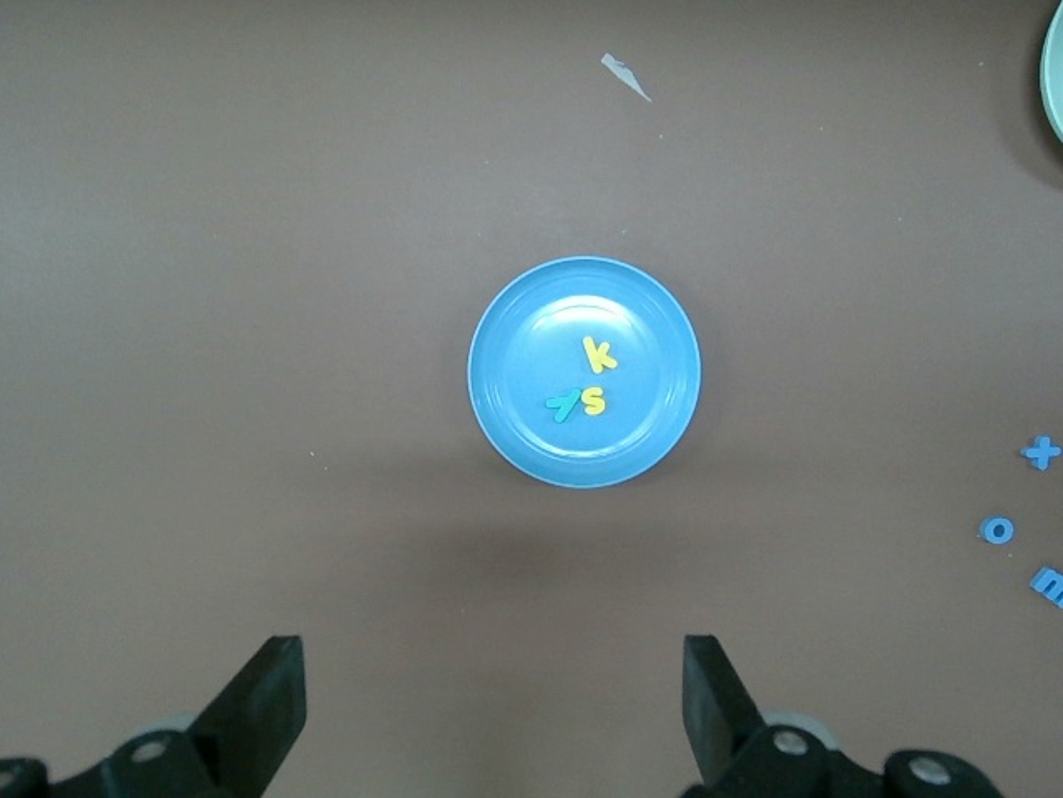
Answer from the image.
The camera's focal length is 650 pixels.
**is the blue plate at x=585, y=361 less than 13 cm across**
Nope

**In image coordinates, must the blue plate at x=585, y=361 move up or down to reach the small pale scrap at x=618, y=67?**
up

